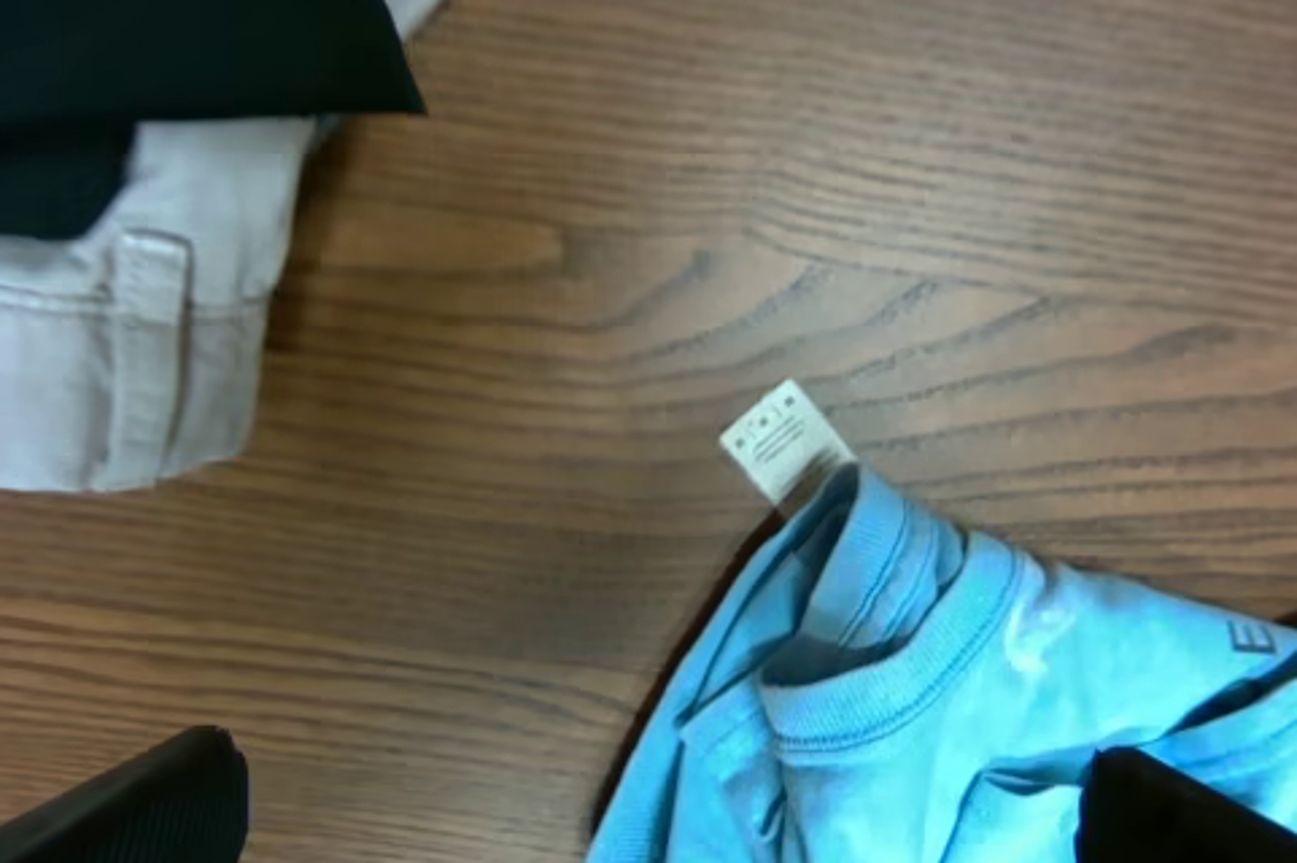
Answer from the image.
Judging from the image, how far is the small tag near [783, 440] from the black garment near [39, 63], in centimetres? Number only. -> 17.8
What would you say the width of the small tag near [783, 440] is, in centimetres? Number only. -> 2.6
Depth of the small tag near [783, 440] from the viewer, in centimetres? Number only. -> 24.4
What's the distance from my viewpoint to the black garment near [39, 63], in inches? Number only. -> 4.8
